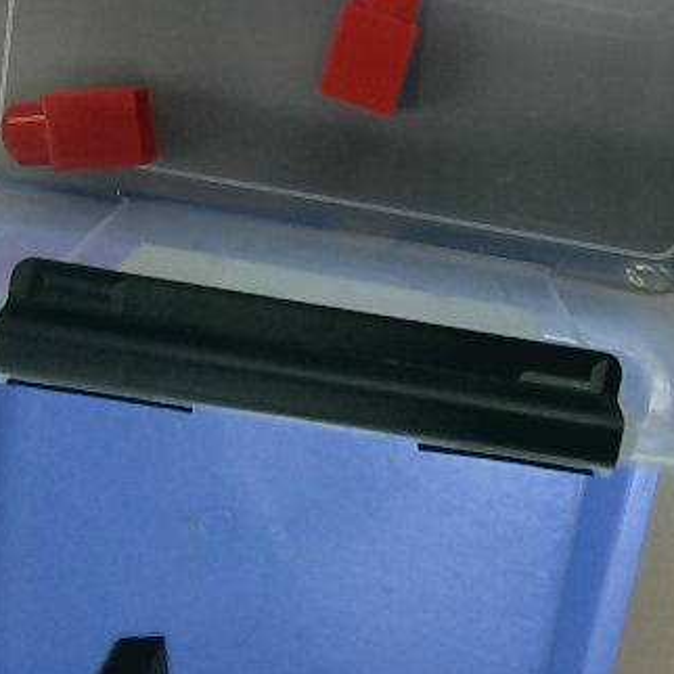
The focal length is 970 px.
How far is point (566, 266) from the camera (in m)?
0.440
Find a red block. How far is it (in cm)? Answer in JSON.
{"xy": [369, 63], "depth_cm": 38.5}
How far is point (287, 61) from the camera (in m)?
0.416
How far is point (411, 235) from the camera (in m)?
0.433
